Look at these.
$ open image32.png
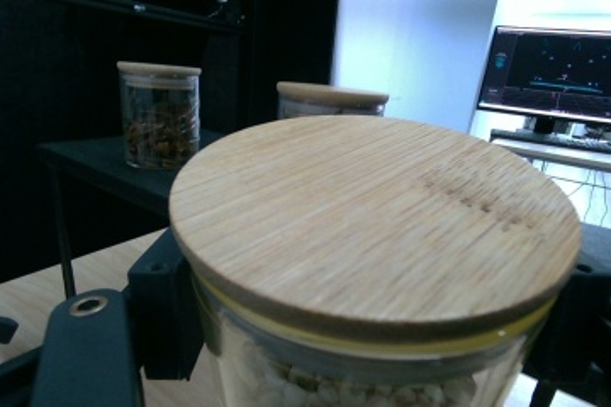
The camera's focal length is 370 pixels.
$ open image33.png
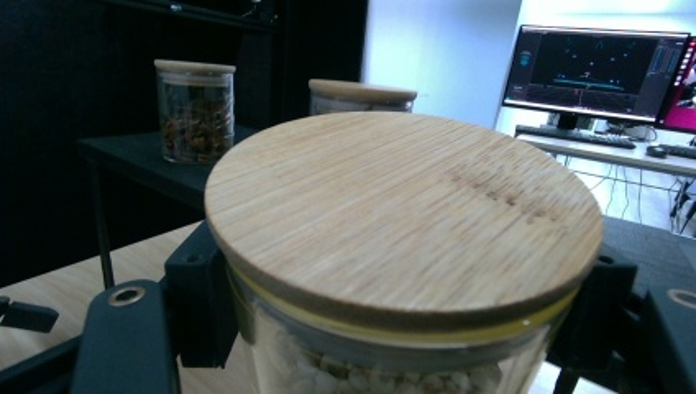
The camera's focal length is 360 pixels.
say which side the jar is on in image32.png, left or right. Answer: left
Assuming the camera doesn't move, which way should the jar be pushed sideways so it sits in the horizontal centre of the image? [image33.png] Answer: right
